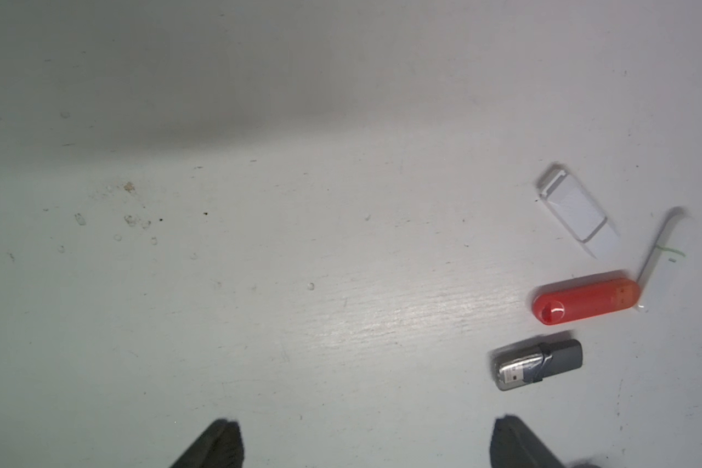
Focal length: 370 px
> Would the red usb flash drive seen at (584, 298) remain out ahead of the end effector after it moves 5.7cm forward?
yes
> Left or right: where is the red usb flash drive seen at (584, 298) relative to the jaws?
Compared with the jaws, the red usb flash drive seen at (584, 298) is off to the right.
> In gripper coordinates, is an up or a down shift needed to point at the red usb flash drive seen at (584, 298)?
In the gripper's own frame, pointing straight at the red usb flash drive seen at (584, 298) requires the gripper to move down.
